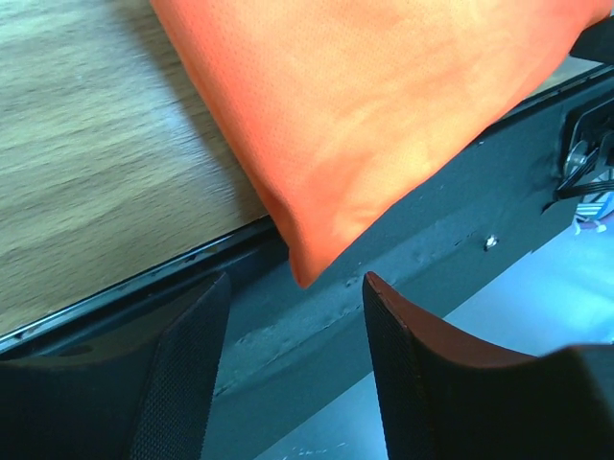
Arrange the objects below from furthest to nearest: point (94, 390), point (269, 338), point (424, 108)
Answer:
1. point (269, 338)
2. point (424, 108)
3. point (94, 390)

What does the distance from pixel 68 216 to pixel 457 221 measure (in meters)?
0.202

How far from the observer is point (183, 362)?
96 millimetres

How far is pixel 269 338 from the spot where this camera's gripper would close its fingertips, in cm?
4.2

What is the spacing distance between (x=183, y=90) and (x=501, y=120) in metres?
0.194

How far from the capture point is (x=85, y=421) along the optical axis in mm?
58

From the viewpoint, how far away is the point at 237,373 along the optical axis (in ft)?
0.566

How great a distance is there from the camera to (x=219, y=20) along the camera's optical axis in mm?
91

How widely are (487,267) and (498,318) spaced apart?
83 mm

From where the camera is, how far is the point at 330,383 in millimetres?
219

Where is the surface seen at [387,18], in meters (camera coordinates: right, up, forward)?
(0.026, 0.072, 0.123)

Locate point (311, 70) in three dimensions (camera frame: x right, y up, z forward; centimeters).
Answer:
(0.1, 4.9, 11.3)

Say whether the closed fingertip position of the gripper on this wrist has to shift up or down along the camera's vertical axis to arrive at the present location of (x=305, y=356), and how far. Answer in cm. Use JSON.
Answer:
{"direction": "down", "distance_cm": 4.5}

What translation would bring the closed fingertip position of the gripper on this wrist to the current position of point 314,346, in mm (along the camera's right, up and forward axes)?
(9, -40, 48)

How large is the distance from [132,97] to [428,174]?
0.122 metres

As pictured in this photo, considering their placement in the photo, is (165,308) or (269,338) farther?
(269,338)

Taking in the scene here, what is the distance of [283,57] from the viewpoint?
105 millimetres

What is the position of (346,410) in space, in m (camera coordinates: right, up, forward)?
(0.024, -0.114, 0.243)

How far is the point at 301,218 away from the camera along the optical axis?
131 millimetres

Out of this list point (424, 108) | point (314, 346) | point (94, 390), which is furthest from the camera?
point (314, 346)

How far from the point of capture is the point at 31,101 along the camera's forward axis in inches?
3.67

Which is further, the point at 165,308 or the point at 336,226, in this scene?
the point at 336,226

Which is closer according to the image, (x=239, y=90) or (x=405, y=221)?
(x=239, y=90)

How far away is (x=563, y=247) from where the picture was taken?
0.358 metres

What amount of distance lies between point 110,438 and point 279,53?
0.098m

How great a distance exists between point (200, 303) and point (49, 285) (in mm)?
47

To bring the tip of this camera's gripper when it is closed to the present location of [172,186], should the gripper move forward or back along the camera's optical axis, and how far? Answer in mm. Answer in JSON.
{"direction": "back", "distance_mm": 27}
